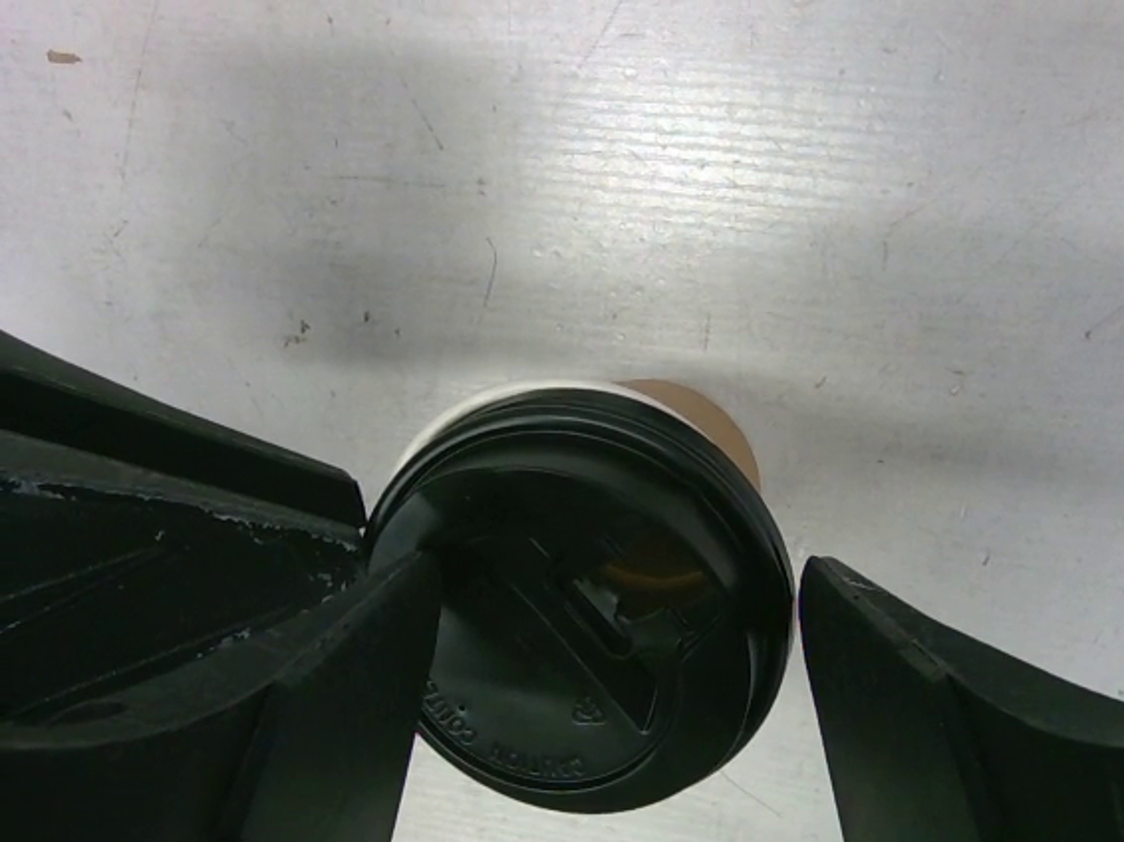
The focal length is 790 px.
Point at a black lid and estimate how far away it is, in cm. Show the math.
Position in the image: (620, 586)
Opposite edges: (531, 391), (649, 804)
Span in the image = √((649 - 531)² + (804 - 391)²) = 430 px
Real span ≈ 8.4 cm
Distance from the camera = focal length · real span / span in the image = 790 · 8.4 / 430 = 15.4 cm
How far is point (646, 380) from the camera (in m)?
0.24
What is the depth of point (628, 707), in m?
0.15
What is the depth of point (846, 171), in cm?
21.0
